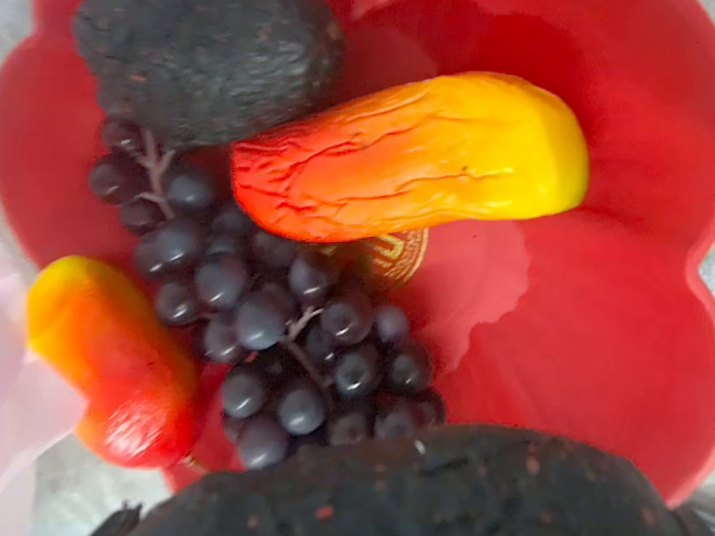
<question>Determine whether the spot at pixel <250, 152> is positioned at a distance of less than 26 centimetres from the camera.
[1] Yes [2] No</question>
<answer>1</answer>
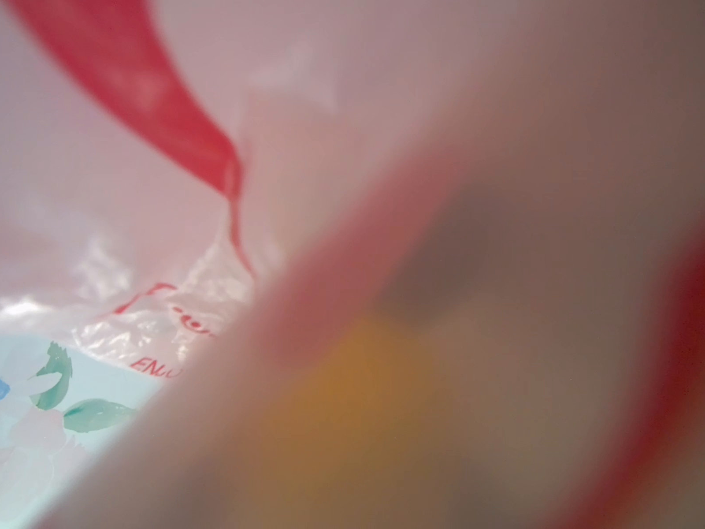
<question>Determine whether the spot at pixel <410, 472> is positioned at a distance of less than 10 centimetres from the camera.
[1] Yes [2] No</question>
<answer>2</answer>
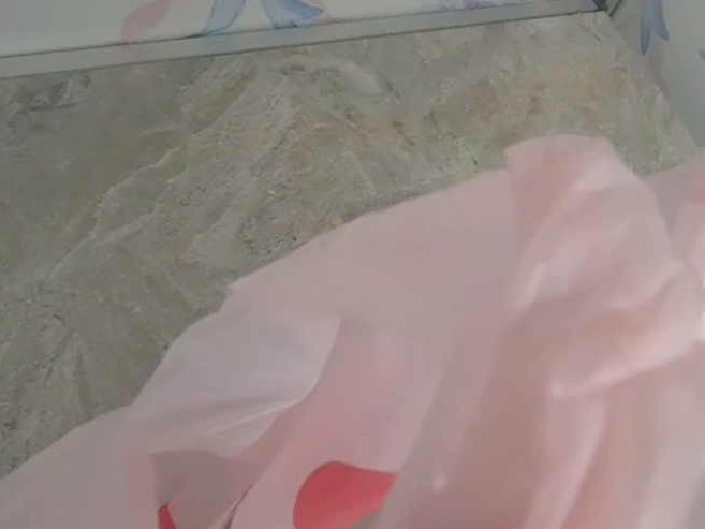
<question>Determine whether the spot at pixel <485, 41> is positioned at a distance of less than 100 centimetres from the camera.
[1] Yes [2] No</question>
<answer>1</answer>
